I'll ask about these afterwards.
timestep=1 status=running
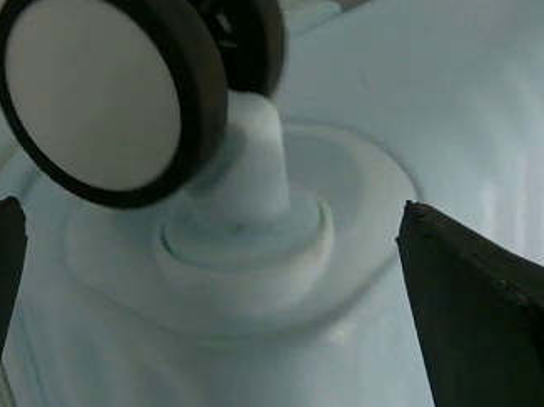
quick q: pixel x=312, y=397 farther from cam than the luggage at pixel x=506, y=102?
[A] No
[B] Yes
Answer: [A]
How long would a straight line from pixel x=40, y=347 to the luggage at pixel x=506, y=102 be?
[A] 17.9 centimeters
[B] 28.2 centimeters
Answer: [A]
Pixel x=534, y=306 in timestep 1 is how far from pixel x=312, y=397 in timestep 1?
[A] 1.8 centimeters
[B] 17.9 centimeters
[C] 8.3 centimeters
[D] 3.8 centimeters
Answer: [C]
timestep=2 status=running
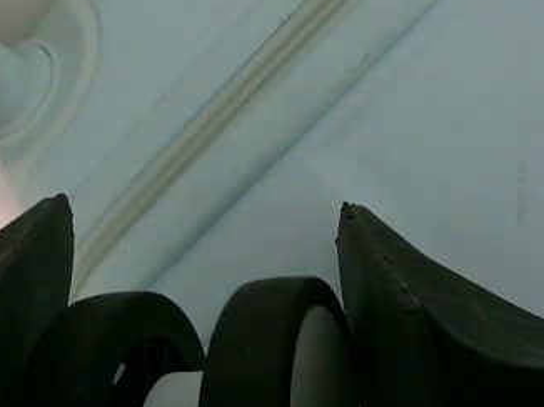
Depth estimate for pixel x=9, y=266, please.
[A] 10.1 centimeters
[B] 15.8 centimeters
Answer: [A]
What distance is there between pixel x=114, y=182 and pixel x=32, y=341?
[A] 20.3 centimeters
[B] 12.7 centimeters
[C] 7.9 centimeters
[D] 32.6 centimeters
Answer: [B]
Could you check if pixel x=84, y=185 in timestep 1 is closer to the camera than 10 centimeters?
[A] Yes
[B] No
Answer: [B]
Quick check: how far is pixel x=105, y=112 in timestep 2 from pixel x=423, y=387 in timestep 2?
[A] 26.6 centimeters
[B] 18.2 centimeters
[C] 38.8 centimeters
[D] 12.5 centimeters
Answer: [B]
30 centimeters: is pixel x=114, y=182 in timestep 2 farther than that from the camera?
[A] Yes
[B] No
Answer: [B]
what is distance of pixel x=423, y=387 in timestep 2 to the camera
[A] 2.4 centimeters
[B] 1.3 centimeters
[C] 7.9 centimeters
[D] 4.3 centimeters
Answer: [C]
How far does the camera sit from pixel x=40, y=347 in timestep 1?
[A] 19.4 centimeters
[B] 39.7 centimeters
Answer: [A]
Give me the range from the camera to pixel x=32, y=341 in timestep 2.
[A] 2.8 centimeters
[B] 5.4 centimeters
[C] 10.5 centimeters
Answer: [C]
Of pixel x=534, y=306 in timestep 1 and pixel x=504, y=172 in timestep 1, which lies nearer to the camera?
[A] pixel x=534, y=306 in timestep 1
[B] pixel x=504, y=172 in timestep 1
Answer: [A]
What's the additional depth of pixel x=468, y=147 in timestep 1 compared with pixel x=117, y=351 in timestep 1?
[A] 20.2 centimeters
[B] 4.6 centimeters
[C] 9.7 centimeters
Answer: [B]
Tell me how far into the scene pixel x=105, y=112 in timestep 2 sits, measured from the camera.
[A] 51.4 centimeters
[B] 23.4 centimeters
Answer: [B]
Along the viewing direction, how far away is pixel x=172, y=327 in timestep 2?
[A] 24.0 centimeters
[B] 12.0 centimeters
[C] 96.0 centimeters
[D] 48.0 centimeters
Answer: [B]
